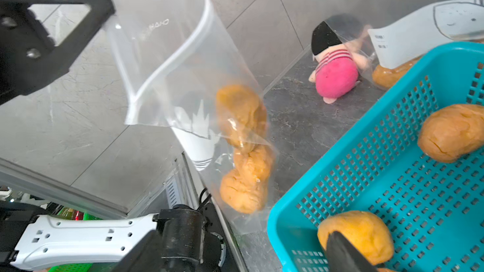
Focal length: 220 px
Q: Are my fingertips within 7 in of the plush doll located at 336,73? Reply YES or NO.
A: NO
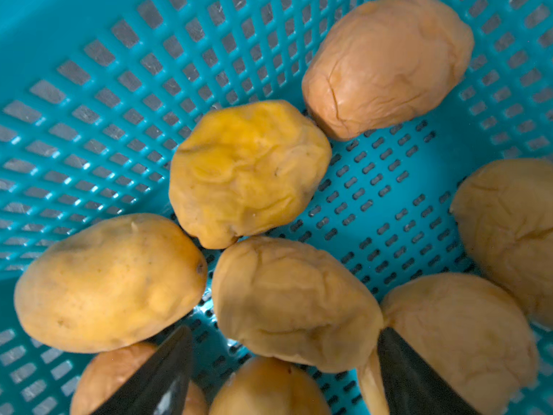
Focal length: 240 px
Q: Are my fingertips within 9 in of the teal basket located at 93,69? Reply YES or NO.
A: YES
